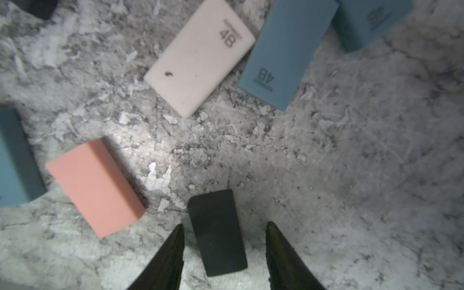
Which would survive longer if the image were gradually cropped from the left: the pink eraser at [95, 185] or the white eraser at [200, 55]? the white eraser
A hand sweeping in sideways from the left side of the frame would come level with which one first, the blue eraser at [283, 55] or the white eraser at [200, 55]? the white eraser
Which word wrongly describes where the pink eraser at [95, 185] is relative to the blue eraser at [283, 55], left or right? right
